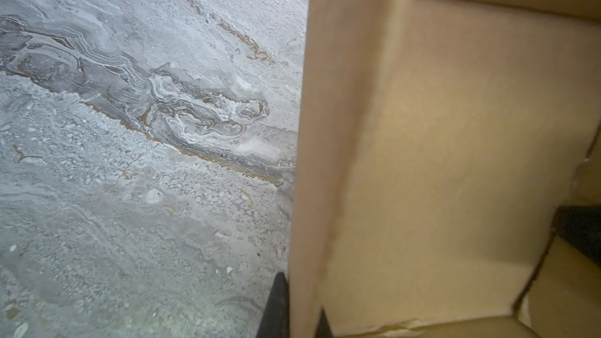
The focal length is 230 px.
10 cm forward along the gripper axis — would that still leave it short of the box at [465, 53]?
No.
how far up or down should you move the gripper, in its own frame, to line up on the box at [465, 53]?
Go 7.7 cm up.
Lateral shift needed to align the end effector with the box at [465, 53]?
It comes to 9.2 cm right.
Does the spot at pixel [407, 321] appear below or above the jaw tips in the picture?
The spot at pixel [407, 321] appears below the jaw tips in the picture.
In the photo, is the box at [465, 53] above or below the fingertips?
The box at [465, 53] appears above the fingertips in the photo.
